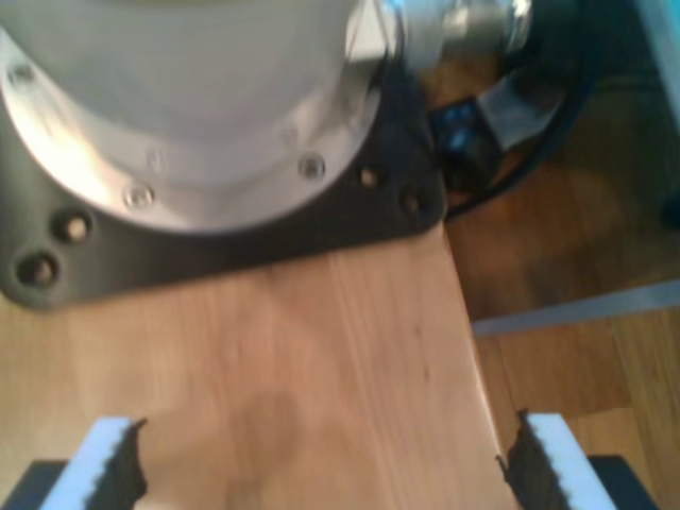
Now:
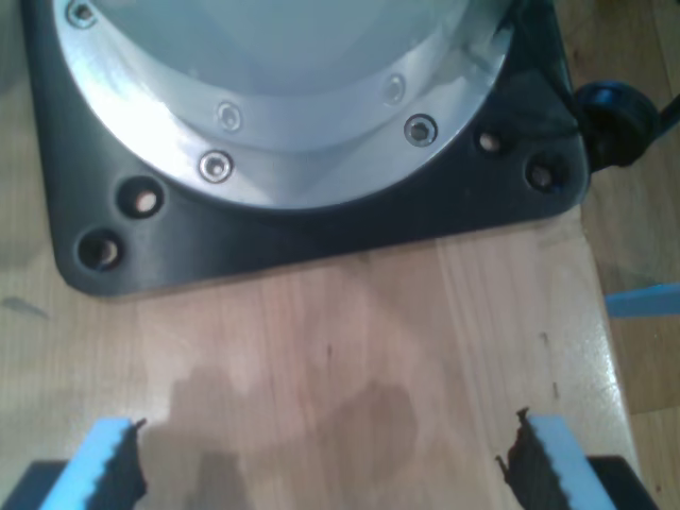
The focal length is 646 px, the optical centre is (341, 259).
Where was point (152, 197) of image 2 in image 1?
[82, 224]
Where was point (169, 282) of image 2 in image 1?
[99, 295]
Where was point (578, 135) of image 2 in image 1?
[439, 171]
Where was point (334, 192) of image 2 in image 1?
[239, 213]
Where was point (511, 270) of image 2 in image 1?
[389, 277]
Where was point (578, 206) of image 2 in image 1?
[441, 226]
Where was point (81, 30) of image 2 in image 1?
[22, 86]
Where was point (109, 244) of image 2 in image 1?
[44, 265]
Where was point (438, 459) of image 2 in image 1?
[333, 436]
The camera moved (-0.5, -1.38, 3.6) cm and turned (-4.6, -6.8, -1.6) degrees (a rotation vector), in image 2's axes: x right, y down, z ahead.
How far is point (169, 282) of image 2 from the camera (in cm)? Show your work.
Match in image 1: (99, 295)
Lens distortion: small
Without the rotation = (99, 295) rotated by (4.6, 6.8, 1.6) degrees = (183, 237)
Shift in y = 237 - 282 = -45 px
Pixels from centre = 237 - 259 = -22 px
Depth = (focal length * move down - pixels from centre * move ahead) / shift = (646 * (-1.38) - (-22) * 3.6) / (-45) = (-891.48 - (-79.2)) / (-45) = -812.28 / (-45) = 18.1 cm
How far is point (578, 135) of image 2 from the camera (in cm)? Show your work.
Match in image 1: (439, 171)
Lens distortion: small
Without the rotation = (439, 171) rotated by (4.6, 6.8, 1.6) degrees = (525, 118)
Shift in x = 525 - 578 = -53 px
Pixels from centre = 525 - 341 = 184 px
Depth = (focal length * move right - pixels from centre * move ahead) / shift = (646 * (-0.5) - 184 * 3.6) / (-53) = (-323 - 662.4) / (-53) = -985.4 / (-53) = 18.6 cm
